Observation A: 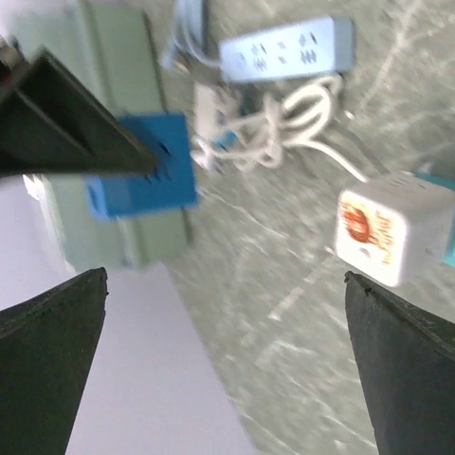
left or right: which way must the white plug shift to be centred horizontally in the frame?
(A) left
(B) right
(A)
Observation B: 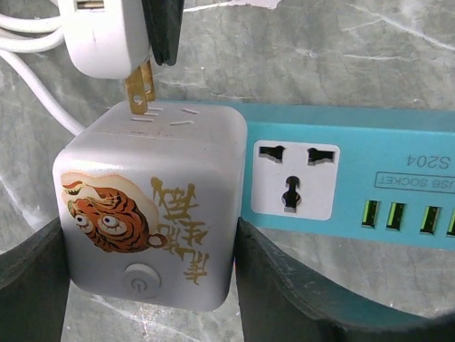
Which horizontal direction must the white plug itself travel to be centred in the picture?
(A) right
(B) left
(A)
